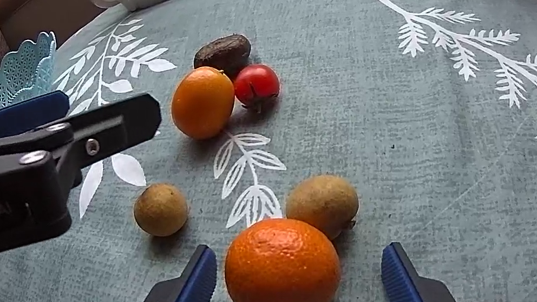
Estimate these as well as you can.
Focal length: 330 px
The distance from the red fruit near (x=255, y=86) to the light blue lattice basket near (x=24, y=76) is 37.0 centimeters.
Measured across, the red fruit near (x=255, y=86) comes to 2.6 centimeters.
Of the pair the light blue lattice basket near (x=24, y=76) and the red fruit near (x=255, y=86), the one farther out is the light blue lattice basket.
